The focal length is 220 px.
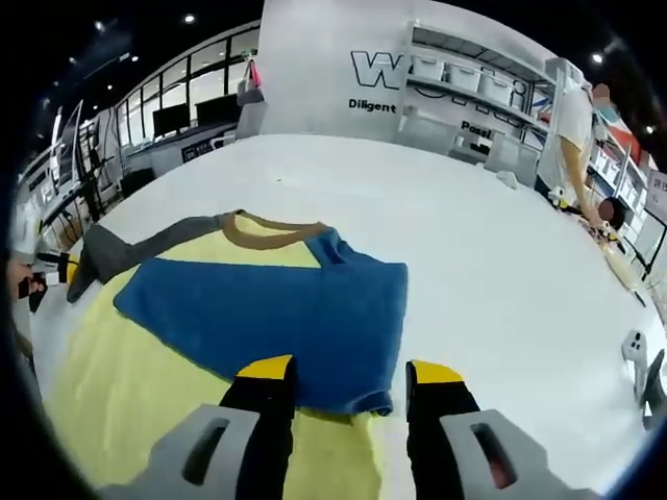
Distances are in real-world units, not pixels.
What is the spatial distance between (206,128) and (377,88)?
1918mm

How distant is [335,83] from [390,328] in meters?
2.680

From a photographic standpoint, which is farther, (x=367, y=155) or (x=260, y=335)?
(x=367, y=155)

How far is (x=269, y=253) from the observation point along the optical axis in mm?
222

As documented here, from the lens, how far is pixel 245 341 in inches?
5.71

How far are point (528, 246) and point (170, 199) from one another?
27.72 inches

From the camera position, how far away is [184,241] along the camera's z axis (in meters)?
0.227

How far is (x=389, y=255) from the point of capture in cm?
24.1

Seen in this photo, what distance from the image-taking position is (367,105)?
2011 millimetres

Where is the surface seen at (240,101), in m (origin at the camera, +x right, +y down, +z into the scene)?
(-1.198, -1.802, 1.776)

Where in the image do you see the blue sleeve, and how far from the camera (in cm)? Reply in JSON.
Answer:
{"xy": [273, 319], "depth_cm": 16.3}

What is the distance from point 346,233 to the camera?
266 millimetres

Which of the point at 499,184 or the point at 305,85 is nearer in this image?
the point at 499,184

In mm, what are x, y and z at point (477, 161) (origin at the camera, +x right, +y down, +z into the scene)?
(1141, -865, 1527)

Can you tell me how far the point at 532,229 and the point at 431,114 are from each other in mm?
2263

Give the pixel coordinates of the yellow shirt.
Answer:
(114, 385)

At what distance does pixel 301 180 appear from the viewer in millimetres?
395

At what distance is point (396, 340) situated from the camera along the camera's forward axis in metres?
0.147

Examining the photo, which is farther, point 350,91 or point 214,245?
point 350,91
